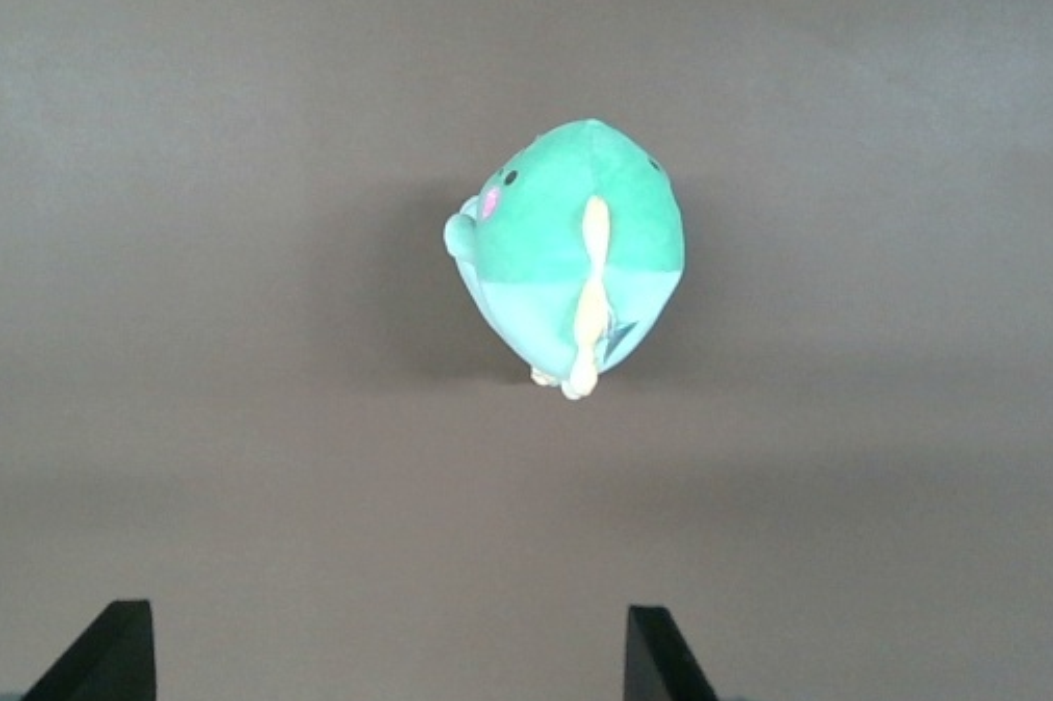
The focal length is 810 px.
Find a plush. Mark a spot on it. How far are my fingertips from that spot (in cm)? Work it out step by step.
Where the fingertips would meet: pixel (397, 624), depth ≈ 16.4 cm
Plush: pixel (567, 246), depth ≈ 36.4 cm
Forward = object depth - fingertip depth = 36.4 - 16.4 = 20.0 cm
Right of the fingertips ≈ 6.3 cm
Down from the fingertips ≈ -9.8 cm
Straight-line distance = √(forward² + right² + down²) = √(20.0² + 6.3² + (-9.8)²) = 23.1 cm
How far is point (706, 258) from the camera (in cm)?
54.0
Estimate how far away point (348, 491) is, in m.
0.568
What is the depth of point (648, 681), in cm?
13.1
